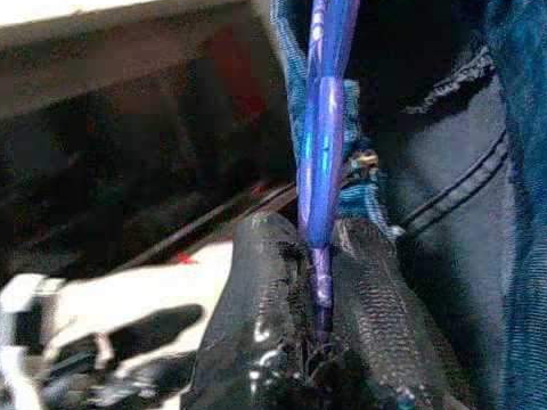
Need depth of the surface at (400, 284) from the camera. 73 millimeters
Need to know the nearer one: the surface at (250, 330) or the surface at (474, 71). The surface at (250, 330)
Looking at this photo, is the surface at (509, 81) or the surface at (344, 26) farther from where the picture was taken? The surface at (509, 81)
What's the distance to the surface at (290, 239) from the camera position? 78 millimeters
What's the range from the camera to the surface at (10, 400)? 314 millimeters
